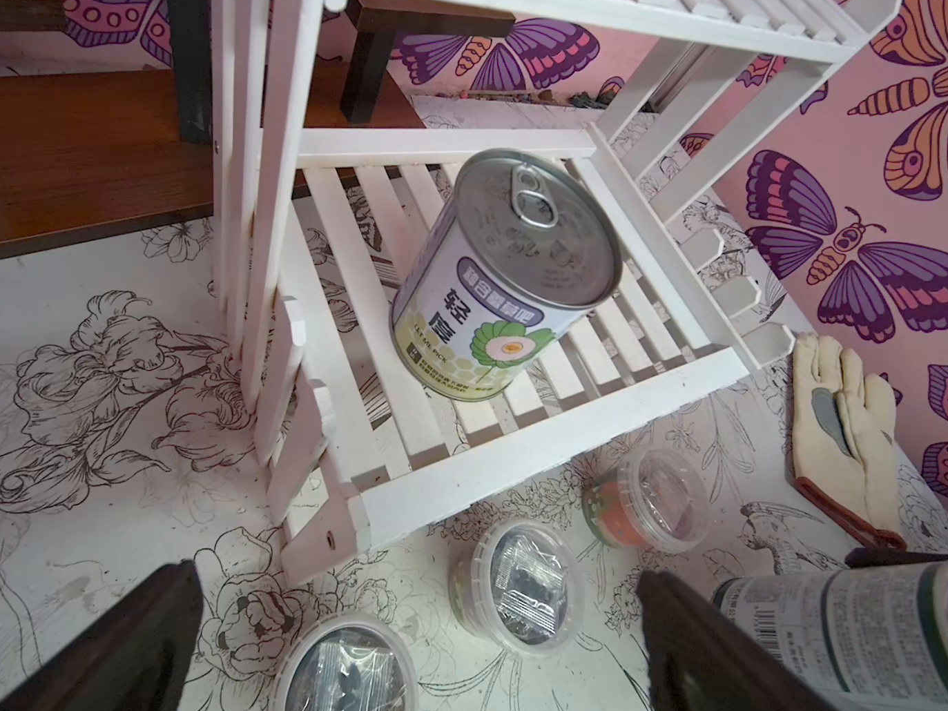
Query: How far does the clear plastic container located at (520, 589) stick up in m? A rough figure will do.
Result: 0.07
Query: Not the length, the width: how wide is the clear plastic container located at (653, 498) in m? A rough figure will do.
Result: 0.08
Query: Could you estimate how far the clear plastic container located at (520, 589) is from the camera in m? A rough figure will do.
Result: 0.27
